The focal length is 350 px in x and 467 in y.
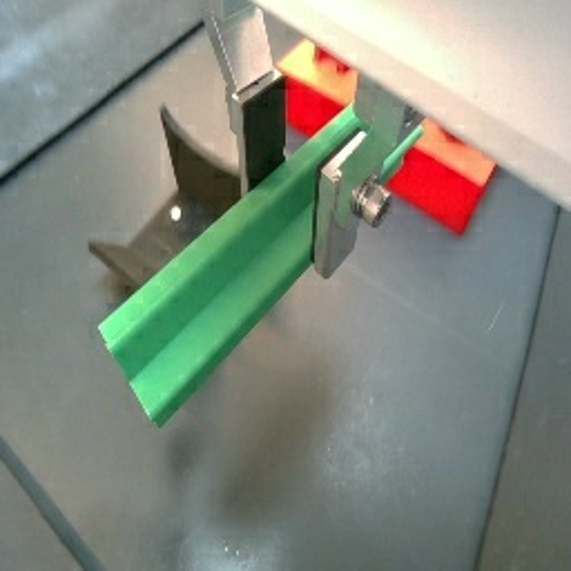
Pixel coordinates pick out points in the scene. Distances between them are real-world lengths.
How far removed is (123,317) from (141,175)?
0.299m

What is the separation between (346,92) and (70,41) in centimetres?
33.4

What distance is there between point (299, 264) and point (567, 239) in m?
0.299

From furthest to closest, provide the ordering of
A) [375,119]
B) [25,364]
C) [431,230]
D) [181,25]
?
[181,25] → [431,230] → [25,364] → [375,119]

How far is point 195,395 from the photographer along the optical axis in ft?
0.863

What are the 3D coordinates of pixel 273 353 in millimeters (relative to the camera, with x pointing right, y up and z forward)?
(-5, -41, 278)

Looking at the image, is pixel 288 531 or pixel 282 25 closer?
pixel 288 531

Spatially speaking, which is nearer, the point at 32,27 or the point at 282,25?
the point at 32,27

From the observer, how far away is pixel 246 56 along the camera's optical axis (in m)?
0.120

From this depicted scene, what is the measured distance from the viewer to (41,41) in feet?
1.305

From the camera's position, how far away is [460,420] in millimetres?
251

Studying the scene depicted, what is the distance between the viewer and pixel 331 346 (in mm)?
280

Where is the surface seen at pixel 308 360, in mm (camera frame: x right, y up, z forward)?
(23, -44, 275)

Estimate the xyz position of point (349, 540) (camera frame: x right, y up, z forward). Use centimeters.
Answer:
(4.4, -12.1, 21.8)

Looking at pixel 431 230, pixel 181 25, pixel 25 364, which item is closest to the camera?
pixel 25 364

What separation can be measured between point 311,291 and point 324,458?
107 mm

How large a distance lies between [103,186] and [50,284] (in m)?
0.099

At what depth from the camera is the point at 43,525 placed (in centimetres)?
21.5

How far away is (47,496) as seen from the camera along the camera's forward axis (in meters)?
0.233

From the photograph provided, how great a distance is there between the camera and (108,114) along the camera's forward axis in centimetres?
42.7

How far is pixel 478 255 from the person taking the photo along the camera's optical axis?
318 mm

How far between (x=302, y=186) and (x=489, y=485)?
0.206 meters

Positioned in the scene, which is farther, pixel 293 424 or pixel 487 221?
pixel 487 221
